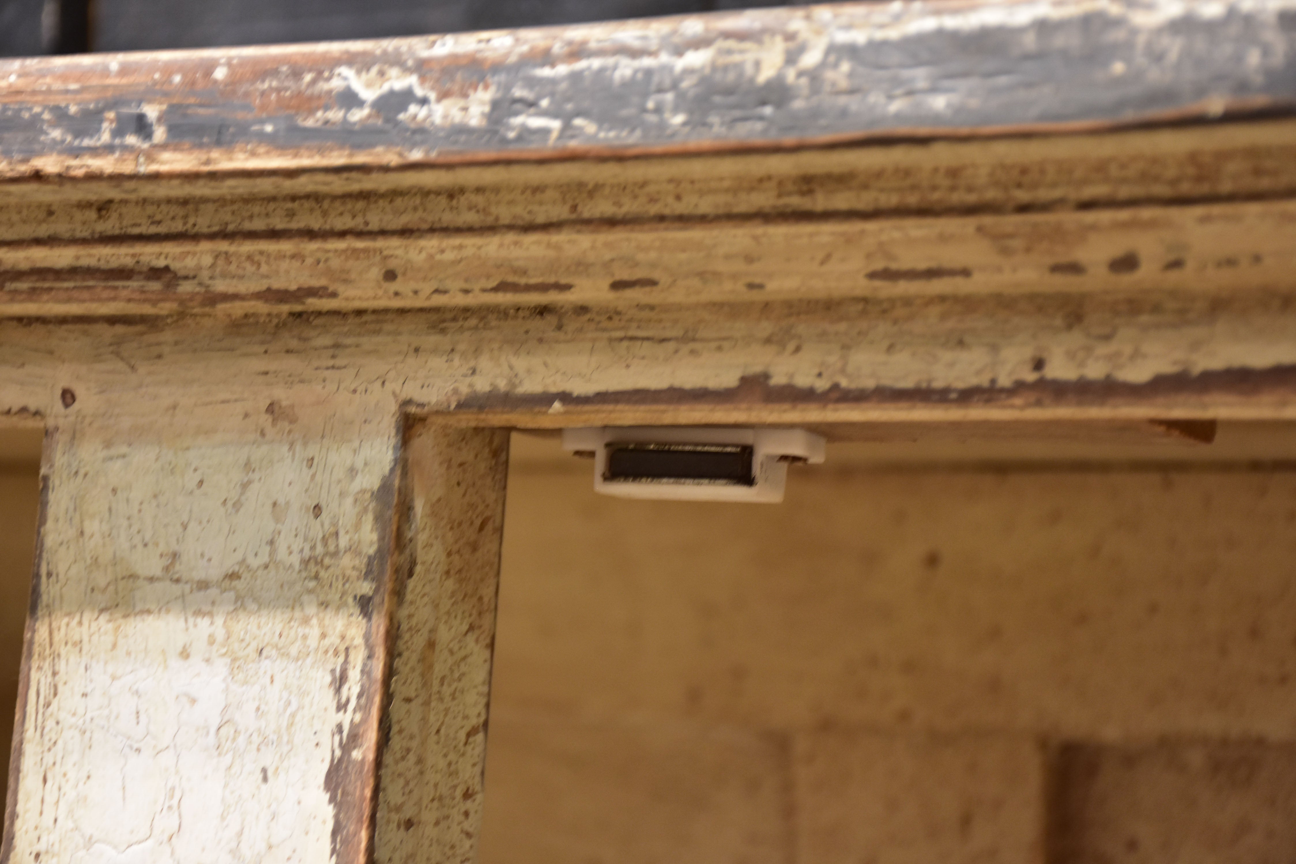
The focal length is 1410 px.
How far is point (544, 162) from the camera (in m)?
0.204
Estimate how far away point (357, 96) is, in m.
0.211
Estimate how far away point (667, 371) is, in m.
0.235
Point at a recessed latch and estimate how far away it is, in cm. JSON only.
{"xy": [692, 460], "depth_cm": 25.4}
